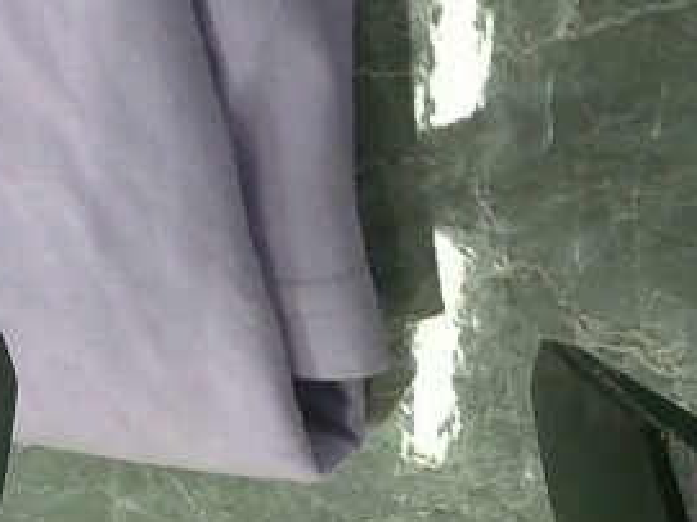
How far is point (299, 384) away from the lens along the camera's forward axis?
18.7cm

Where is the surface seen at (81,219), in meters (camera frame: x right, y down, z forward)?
(-0.049, -0.008, 0.180)

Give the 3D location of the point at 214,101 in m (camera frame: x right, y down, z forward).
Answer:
(-0.023, -0.027, 0.167)

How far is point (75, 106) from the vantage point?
0.173 metres

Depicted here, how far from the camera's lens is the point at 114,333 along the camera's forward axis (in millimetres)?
186

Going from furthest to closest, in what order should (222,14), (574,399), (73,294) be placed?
(73,294) > (222,14) > (574,399)

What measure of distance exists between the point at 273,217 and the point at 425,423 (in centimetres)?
5.7

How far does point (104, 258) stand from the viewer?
18.1 centimetres

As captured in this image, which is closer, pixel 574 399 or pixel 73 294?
pixel 574 399

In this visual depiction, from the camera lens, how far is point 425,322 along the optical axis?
19.7 cm

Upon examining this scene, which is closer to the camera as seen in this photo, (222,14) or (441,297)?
(222,14)

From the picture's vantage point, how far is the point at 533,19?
17.2 cm

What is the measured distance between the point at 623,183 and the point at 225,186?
6.8 centimetres

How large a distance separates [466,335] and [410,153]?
0.120ft

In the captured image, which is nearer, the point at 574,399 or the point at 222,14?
the point at 574,399

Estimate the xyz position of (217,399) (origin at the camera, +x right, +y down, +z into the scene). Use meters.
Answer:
(-0.024, 0.025, 0.184)

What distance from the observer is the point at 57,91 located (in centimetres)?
17.4

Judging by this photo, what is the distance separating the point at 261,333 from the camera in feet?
0.580

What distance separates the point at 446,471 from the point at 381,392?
0.020 meters

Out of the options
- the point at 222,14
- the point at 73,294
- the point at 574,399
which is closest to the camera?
the point at 574,399

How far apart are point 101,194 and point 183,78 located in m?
0.028

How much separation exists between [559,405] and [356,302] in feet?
0.163

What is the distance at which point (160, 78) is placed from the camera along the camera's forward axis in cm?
16.5
